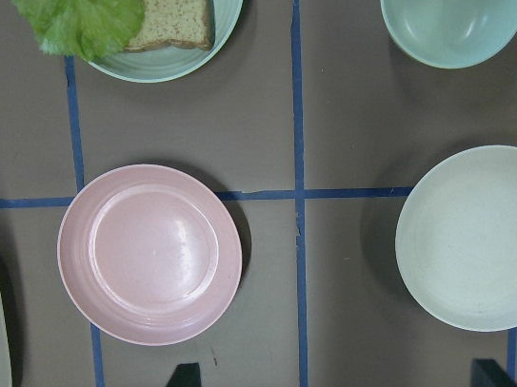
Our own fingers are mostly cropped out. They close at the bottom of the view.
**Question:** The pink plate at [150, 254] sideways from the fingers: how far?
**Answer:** 18.0 cm left.

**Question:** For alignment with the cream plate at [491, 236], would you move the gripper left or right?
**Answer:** Right.

